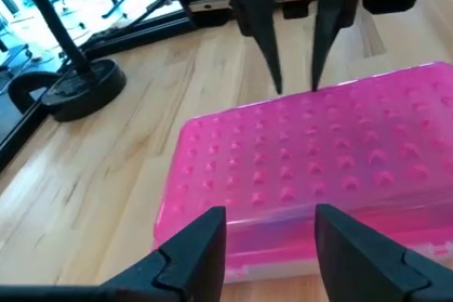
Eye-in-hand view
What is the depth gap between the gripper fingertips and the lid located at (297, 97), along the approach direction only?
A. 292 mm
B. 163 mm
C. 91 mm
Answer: B
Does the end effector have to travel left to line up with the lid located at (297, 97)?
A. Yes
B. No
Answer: B
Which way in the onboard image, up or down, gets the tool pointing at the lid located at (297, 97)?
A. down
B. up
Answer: B
